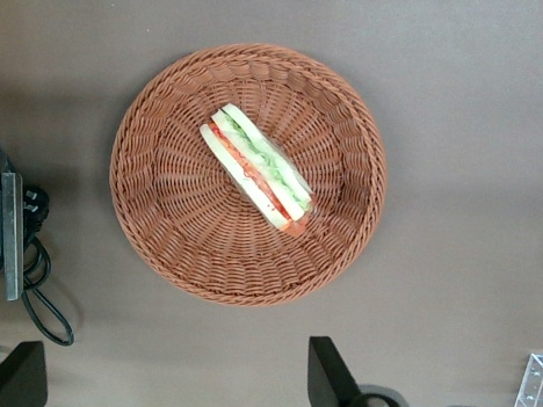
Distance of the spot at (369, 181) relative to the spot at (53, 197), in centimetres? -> Approx. 37.4 centimetres
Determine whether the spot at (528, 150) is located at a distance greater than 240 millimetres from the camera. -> Yes
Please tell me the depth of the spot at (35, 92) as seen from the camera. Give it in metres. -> Approx. 0.489 metres
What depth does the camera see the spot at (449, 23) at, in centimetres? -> Approx. 48.0 centimetres
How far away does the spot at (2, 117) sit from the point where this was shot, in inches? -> Approx. 19.6 inches
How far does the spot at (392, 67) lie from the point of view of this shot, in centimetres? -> Approx. 49.3 centimetres
